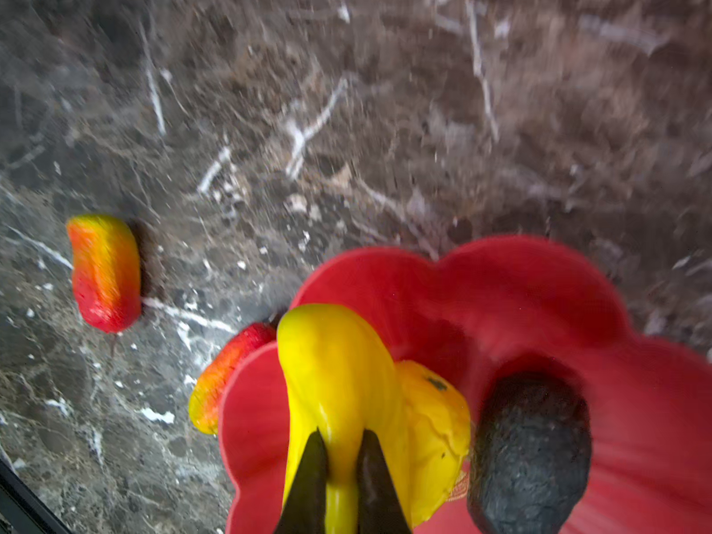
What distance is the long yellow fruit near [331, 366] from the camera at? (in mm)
90 millimeters.
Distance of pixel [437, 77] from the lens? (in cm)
19.8 centimeters.
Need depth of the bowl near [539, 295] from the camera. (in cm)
15.9 centimeters.
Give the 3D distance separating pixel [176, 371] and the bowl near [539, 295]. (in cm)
25.3 centimeters.
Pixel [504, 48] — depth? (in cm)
19.3 centimeters.
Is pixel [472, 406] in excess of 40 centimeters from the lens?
Nope.
